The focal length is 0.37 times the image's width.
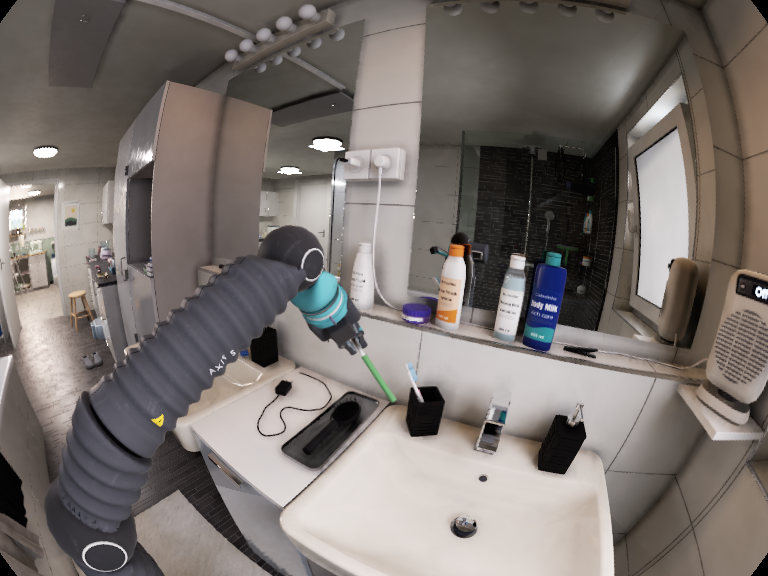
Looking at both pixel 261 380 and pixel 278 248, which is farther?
pixel 261 380

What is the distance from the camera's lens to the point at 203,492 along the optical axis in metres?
0.943

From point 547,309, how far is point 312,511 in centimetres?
61.4

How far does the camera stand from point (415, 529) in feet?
1.408

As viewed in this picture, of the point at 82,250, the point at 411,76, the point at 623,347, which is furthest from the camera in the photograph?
the point at 82,250

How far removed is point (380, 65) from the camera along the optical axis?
0.669m

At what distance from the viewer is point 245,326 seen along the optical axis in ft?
0.758

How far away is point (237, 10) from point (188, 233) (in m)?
1.029

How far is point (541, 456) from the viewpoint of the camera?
477mm

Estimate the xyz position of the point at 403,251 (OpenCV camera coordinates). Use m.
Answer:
(0.052, -0.098, 0.749)

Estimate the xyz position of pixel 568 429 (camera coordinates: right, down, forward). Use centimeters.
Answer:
(38.2, 29.3, 44.3)

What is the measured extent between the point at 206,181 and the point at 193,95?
44.5 cm

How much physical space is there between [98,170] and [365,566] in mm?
5212

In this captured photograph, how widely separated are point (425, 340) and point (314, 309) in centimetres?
38.7

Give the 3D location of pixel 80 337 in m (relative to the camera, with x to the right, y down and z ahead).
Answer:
(-3.639, 0.594, 1.907)

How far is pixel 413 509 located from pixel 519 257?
59.8 centimetres

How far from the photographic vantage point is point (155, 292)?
3.175ft

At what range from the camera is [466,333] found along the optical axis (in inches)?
25.02

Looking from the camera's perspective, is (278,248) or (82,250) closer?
(278,248)

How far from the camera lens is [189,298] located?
20.9 centimetres

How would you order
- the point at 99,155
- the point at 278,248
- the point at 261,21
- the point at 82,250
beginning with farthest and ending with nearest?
the point at 82,250 → the point at 99,155 → the point at 261,21 → the point at 278,248

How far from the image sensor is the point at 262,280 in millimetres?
249

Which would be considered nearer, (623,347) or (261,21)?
(623,347)
